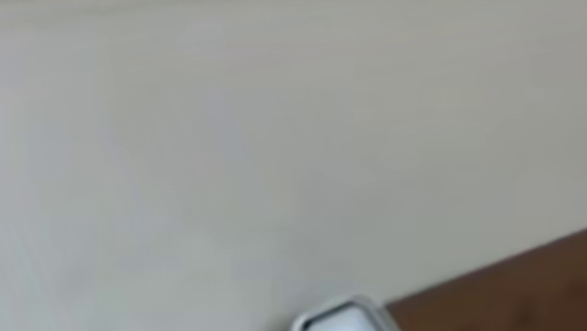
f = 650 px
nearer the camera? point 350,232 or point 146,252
point 146,252
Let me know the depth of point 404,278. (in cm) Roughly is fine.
69
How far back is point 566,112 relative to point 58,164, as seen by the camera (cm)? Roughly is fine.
21
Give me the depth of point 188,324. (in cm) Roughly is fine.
59
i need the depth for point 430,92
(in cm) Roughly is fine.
59
